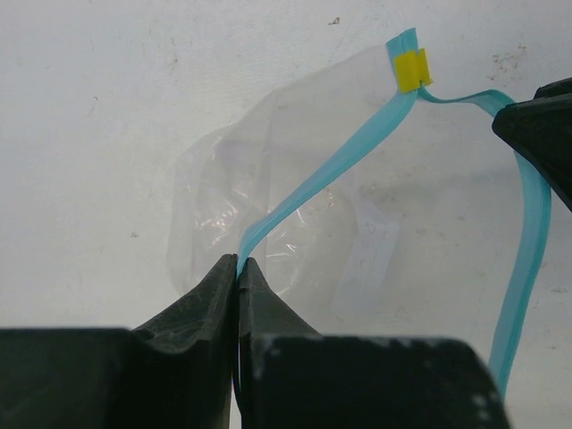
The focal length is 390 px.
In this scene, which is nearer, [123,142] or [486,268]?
[486,268]

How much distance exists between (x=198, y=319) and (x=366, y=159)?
0.966ft

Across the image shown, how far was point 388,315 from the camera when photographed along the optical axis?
0.341 meters

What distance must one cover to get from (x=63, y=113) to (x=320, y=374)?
46.2 centimetres

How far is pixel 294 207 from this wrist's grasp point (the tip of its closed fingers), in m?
0.212

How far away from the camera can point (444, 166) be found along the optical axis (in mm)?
344

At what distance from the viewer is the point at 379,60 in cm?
35.8

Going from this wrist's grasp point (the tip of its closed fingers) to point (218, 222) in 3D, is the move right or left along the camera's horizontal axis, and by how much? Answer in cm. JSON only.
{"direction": "left", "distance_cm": 4.6}

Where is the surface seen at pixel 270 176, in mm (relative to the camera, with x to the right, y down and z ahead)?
(-15, -35, 361)

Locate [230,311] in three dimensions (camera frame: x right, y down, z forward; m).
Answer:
(-0.016, 0.027, 0.107)

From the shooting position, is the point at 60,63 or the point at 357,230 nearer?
the point at 357,230

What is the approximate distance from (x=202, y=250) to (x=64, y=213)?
6.46 inches

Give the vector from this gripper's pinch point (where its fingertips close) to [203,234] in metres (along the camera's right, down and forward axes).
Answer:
(-0.061, 0.000, 0.214)

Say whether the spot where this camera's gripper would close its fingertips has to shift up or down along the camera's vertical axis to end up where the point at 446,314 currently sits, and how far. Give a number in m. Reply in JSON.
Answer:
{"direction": "down", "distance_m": 0.065}

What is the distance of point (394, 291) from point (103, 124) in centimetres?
33.3

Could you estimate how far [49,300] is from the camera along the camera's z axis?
1.278 ft

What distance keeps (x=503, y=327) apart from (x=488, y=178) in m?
0.124

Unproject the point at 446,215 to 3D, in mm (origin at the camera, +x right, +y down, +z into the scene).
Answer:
(136, 1, 341)

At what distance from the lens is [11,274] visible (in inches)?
15.68

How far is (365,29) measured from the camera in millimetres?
362

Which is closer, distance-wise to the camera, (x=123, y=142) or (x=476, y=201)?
(x=476, y=201)

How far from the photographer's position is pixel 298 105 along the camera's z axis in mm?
365

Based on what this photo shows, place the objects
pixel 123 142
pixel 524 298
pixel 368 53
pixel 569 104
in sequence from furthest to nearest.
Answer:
pixel 123 142 → pixel 368 53 → pixel 524 298 → pixel 569 104

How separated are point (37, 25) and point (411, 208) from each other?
0.447 m

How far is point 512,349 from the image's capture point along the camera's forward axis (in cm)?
32.5

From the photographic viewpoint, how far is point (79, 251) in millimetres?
388

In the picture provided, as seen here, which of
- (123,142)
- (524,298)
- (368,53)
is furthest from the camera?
(123,142)
